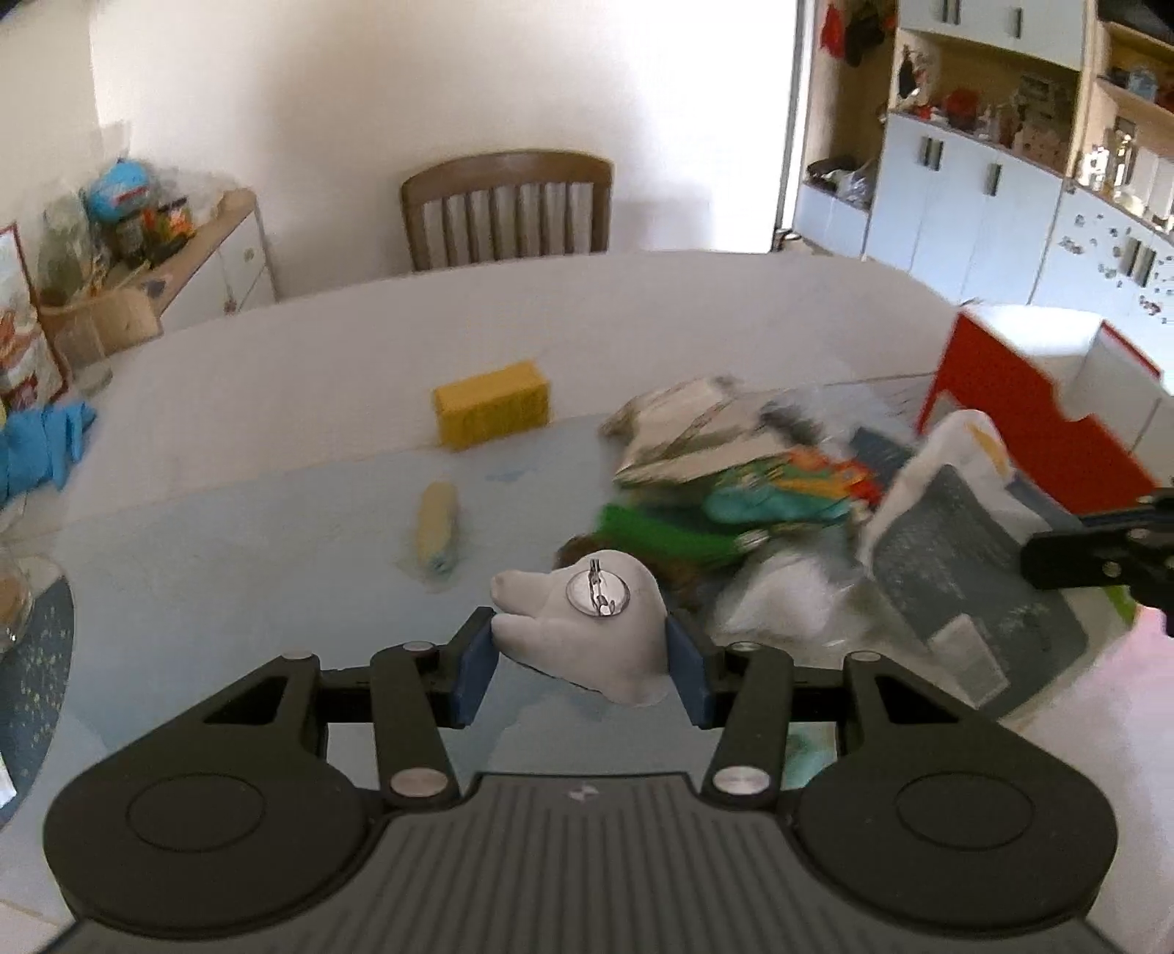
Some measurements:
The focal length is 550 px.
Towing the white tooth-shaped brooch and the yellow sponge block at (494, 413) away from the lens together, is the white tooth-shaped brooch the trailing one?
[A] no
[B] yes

[B] yes

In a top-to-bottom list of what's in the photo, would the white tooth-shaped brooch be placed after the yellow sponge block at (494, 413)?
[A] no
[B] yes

[B] yes

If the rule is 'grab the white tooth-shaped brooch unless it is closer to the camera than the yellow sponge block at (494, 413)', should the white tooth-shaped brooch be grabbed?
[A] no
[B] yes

[A] no

